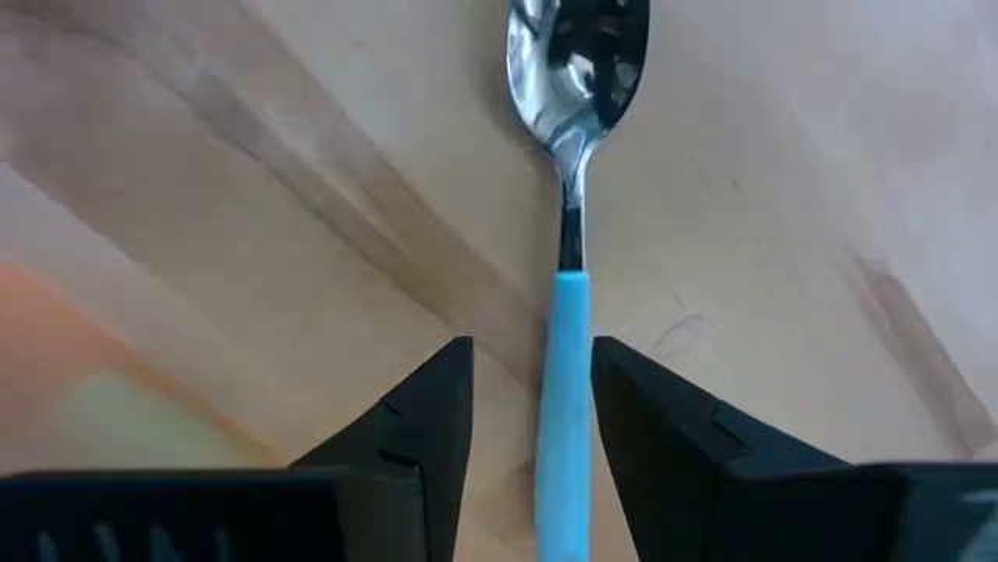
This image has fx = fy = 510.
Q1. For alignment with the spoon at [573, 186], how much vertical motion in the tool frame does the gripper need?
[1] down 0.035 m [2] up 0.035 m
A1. [2] up 0.035 m

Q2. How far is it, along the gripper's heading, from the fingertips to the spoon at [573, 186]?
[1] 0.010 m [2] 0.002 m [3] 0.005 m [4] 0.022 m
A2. [4] 0.022 m

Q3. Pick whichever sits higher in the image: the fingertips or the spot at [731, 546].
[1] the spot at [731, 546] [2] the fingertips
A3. [2] the fingertips

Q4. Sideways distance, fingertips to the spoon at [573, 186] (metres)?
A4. right 0.006 m

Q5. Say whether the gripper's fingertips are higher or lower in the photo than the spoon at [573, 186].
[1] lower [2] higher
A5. [1] lower

